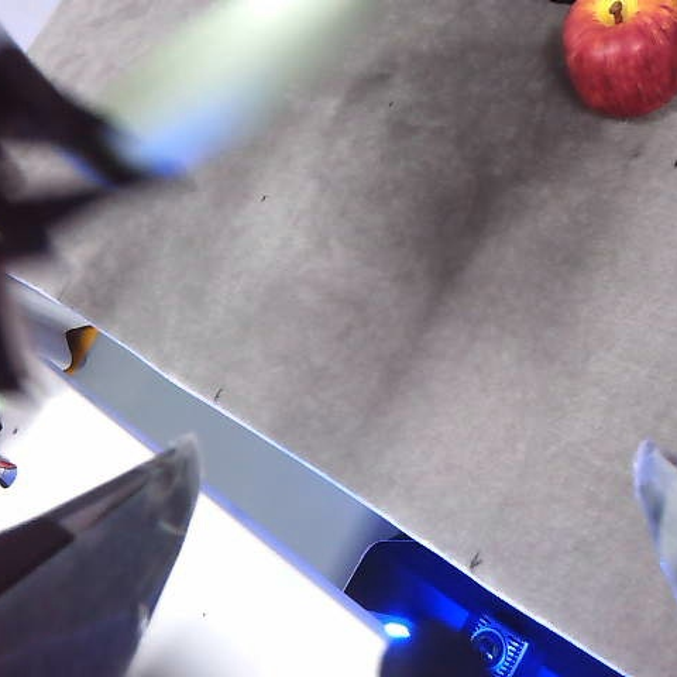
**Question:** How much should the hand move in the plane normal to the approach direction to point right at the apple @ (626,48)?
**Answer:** right by 10.7 centimetres / up by 9.2 centimetres

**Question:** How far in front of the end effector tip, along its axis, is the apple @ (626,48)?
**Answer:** 24.9 centimetres

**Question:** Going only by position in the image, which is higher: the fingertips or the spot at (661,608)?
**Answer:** the fingertips

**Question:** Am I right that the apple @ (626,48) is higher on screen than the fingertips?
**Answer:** yes

